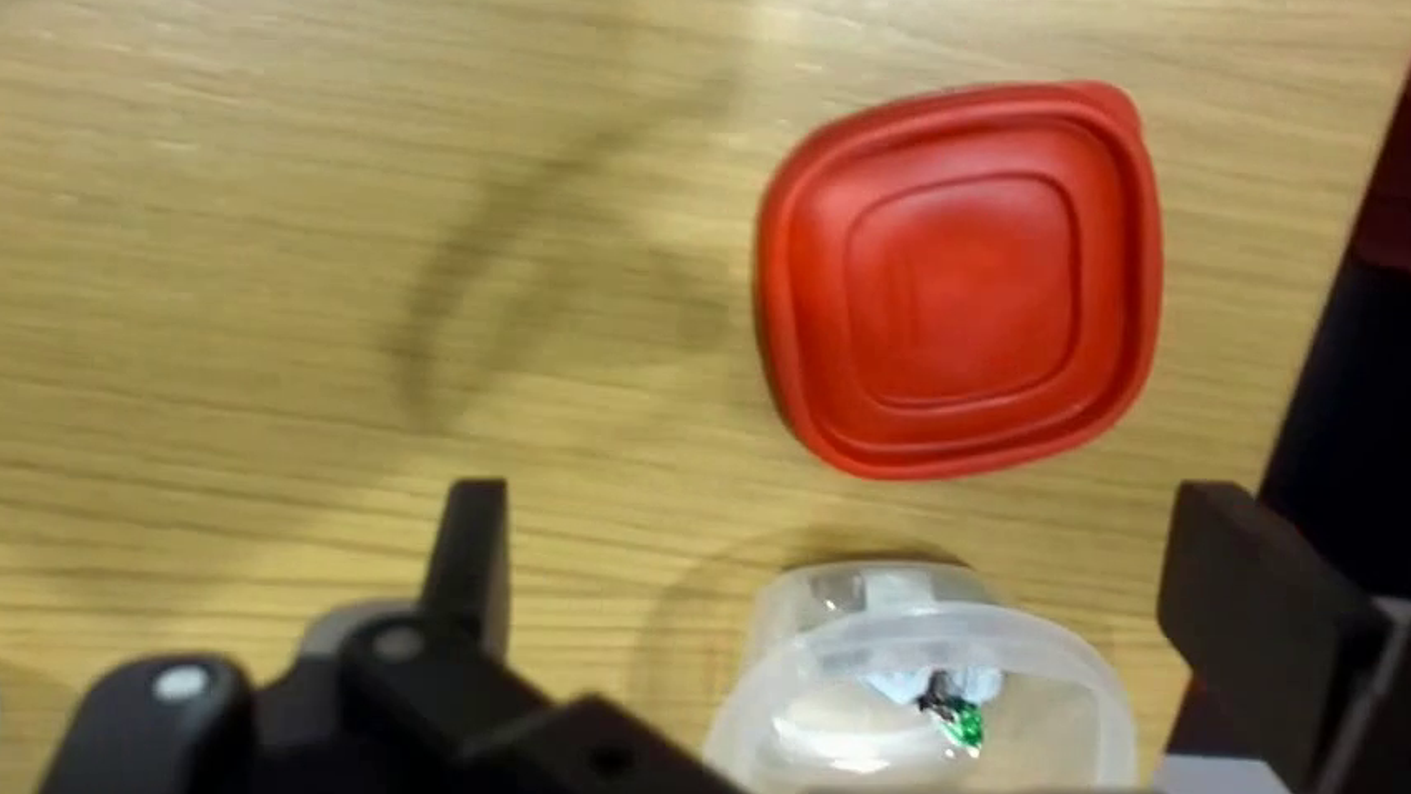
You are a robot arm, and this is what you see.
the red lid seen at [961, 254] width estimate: 114 millimeters.
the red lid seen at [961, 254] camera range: 348 millimeters.
